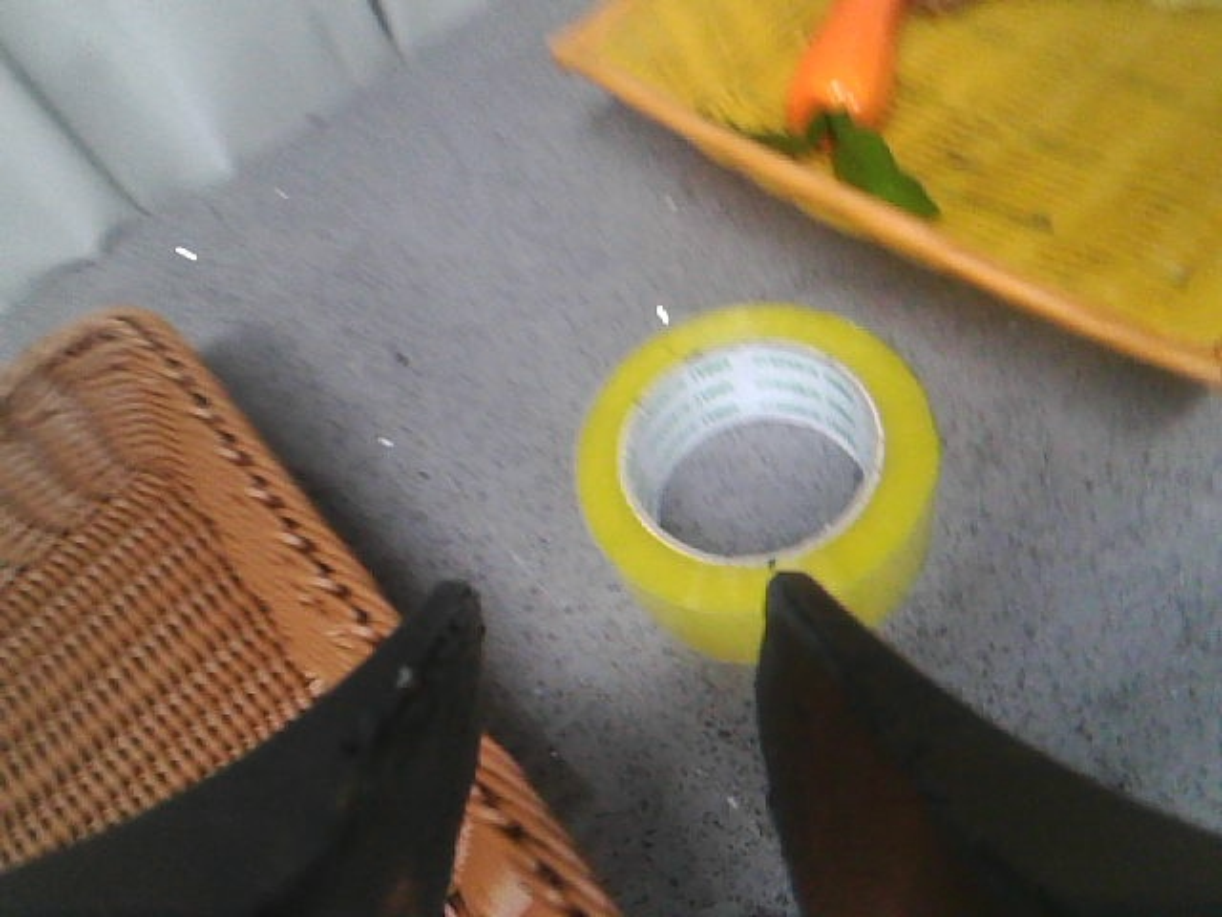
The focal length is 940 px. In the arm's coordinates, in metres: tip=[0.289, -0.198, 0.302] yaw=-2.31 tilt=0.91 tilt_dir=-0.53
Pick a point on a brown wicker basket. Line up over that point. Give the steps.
Brown wicker basket: pixel (184, 602)
Where the gripper would land: (748, 856)
Gap right in the image ≈ -0.198 m
Gap up in the image ≈ 0.083 m
Image right, in the arm's axes = (cos(yaw), sin(yaw)) = (cos(-2.31), sin(-2.31)) = (-0.674, -0.739)
Image up, in the arm's axes = (-sin(yaw), cos(yaw)) = (0.739, -0.674)
Move = gap right × image right + gap up × image up = -0.198 × (-0.674, -0.739) + 0.083 × (0.739, -0.674) = (0.195, 0.090) m
Target = tip + move = (0.289, -0.198) + (0.195, 0.090) = (0.484, -0.108) m
Length of the move = √(0.195² + 0.090²) = 0.215 m
Lined up to begin with (within 0.02 m)? 0.215 ≥ 0.02, so no
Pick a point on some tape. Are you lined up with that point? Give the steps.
Tape: pixel (732, 367)
Where the gripper would land: (748, 856)
Gap right in the image ≈ 0.005 m
Gap up in the image ≈ 0.147 m
Image right, in the arm's axes = (cos(yaw), sin(yaw)) = (cos(-2.31), sin(-2.31)) = (-0.674, -0.739)
Image up, in the arm's axes = (-sin(yaw), cos(yaw)) = (0.739, -0.674)
Move = gap right × image right + gap up × image up = 0.005 × (-0.674, -0.739) + 0.147 × (0.739, -0.674) = (0.105, -0.103) m
Target = tip + move = (0.289, -0.198) + (0.105, -0.103) = (0.394, -0.301) m
Length of the move = √(0.105² + (-0.103)²) = 0.147 m
Lined up (within 0.02 m)? 0.147 ≥ 0.02, so no
